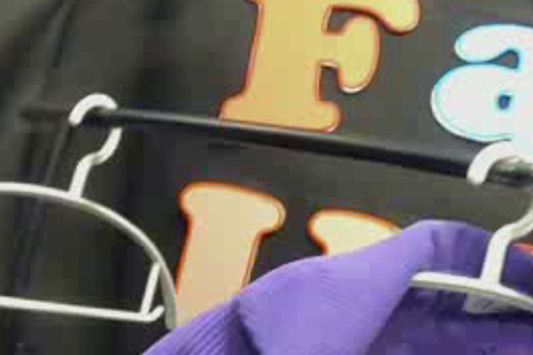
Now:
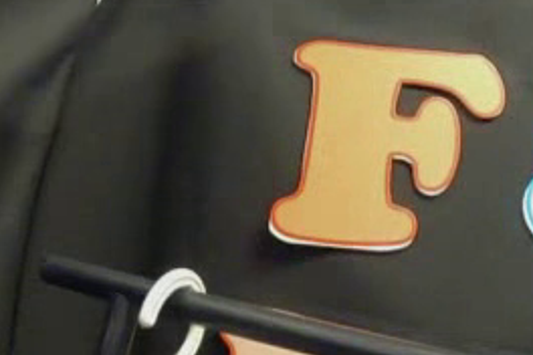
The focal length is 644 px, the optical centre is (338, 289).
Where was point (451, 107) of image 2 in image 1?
[372, 24]
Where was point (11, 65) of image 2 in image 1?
[18, 9]
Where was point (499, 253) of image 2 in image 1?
[409, 138]
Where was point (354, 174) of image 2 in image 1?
[289, 77]
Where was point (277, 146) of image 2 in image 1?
[230, 61]
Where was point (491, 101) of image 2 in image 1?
[407, 18]
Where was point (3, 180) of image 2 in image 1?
[12, 96]
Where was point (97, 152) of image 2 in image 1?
[89, 74]
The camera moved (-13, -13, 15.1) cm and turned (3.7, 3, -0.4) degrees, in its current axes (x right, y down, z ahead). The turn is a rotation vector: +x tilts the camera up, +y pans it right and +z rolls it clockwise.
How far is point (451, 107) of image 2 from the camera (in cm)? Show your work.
Match in image 1: (372, 24)
Lens distortion: too large to triangulate
Estimated depth ≈ 75.1 cm
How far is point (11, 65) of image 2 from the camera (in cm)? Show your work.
Match in image 1: (18, 9)
Lens distortion: too large to triangulate
Estimated depth ≈ 65.4 cm
